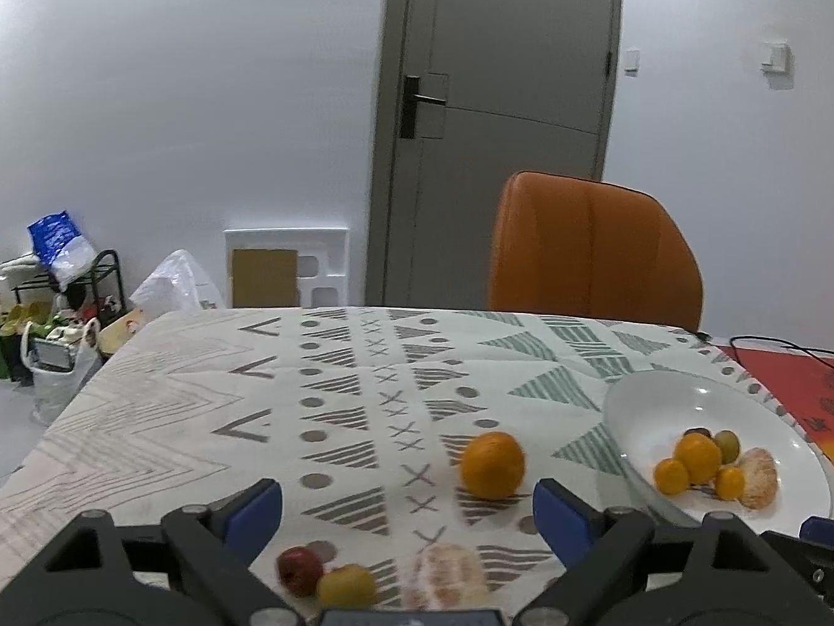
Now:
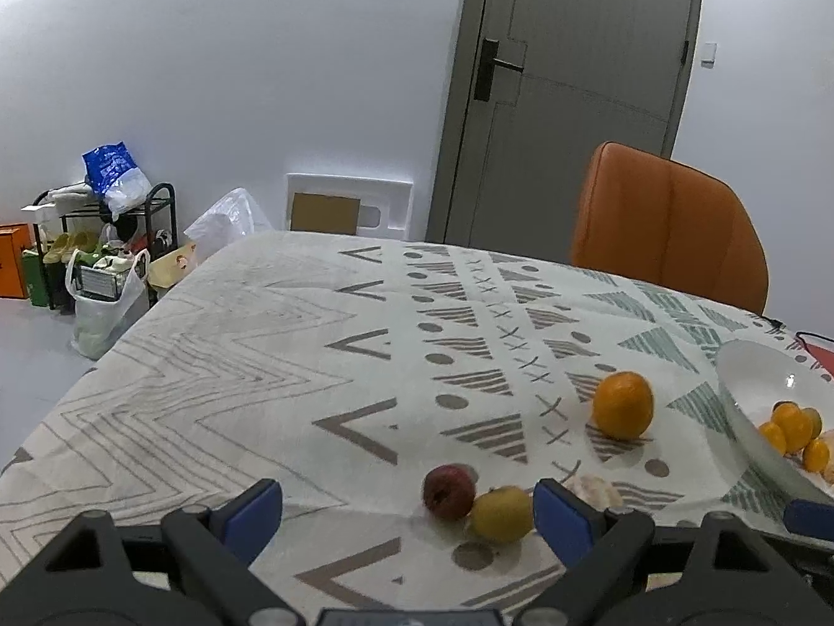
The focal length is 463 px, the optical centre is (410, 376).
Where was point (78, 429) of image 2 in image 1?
[9, 524]
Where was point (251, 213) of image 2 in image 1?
[192, 275]
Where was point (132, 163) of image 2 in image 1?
[76, 231]
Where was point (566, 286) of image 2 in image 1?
[463, 335]
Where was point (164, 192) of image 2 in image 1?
[109, 259]
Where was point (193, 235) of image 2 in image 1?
[139, 300]
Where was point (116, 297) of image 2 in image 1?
[71, 367]
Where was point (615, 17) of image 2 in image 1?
[535, 37]
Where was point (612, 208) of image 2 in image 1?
[525, 241]
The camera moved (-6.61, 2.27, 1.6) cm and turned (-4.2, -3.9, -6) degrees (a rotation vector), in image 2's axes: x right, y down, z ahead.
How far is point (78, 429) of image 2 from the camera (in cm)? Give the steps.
Match in image 1: (9, 524)
Lens distortion: too large to triangulate
Depth ~ 20.1 cm
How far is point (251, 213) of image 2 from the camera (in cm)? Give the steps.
Match in image 1: (192, 275)
Lens distortion: too large to triangulate
Depth ~ 143.1 cm
